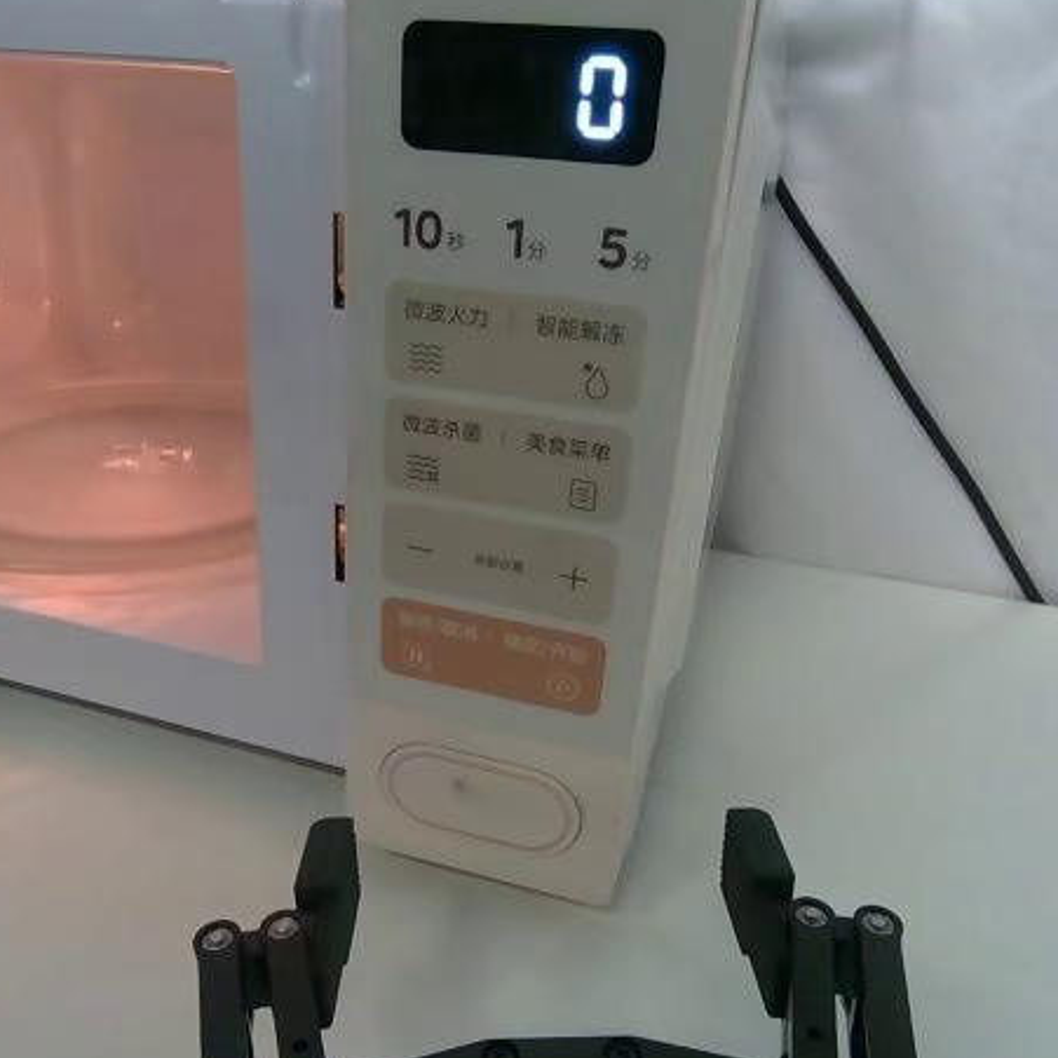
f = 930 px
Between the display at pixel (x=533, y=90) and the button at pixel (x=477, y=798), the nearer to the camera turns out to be the display.
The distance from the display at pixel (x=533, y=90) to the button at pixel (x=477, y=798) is 0.175 m.
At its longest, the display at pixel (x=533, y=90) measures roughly 0.051 m.
